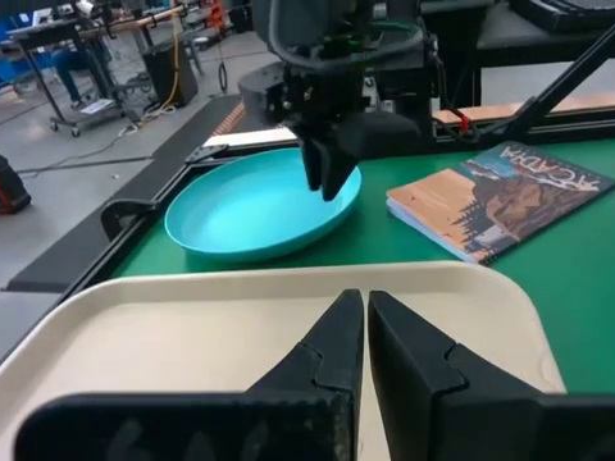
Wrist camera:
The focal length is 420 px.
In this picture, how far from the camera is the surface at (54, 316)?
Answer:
1.4 feet
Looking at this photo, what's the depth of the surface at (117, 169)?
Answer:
10.3 feet
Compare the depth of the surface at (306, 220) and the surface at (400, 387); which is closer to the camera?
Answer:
the surface at (400, 387)
